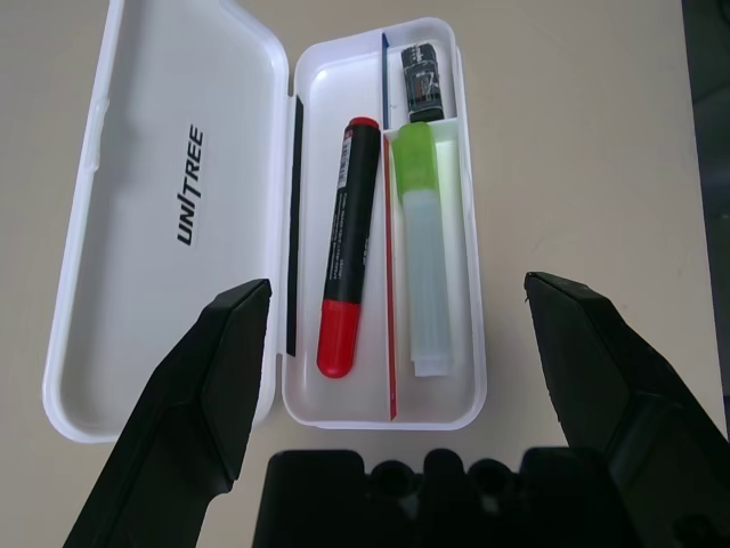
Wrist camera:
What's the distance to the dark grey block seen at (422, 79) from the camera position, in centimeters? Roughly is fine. That's 23 cm.
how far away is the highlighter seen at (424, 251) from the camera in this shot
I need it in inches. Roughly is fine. It's 8 in away.
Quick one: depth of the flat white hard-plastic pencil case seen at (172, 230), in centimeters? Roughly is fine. 18 cm from the camera.
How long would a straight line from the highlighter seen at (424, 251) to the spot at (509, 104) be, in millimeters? ~88 mm
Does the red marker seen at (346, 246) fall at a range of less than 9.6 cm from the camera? No
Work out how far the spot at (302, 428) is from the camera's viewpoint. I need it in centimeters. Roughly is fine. The depth is 20 cm.
